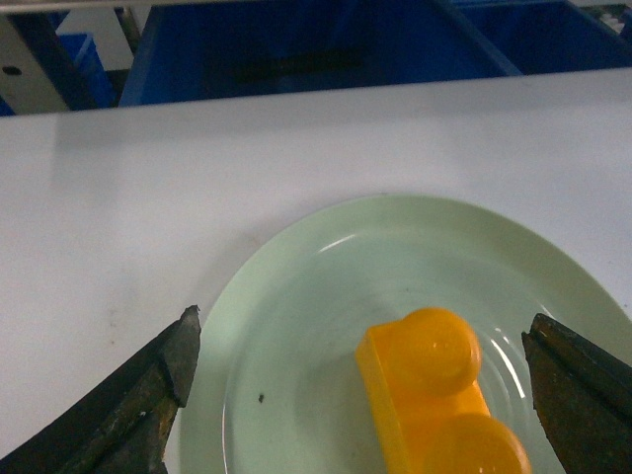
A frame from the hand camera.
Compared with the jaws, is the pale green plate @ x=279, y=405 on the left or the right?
left

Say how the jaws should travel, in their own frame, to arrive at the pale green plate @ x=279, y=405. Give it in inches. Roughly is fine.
left: 1in, then down: 3in, then forward: 1in

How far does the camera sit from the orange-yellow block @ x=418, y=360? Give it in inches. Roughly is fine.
5in

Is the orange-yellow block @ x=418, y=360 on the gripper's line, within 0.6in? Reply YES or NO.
NO

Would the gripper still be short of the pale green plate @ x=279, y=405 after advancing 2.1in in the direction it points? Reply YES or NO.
NO

